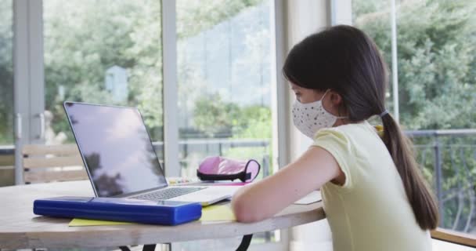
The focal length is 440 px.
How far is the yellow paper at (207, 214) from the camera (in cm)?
85.7
